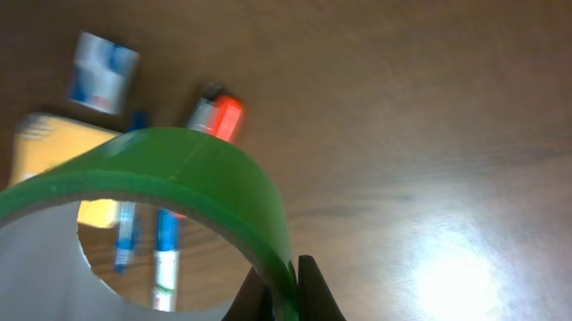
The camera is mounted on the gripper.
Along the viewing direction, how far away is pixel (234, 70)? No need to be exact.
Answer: Approximately 9 in.
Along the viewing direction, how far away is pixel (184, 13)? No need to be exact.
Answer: Approximately 9 in.
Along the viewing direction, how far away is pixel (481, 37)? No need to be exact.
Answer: Approximately 9 in.
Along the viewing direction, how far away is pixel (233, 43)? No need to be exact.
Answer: Approximately 9 in.
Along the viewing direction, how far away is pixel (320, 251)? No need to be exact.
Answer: Approximately 10 in.
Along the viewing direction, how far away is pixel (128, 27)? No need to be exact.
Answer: Approximately 9 in.
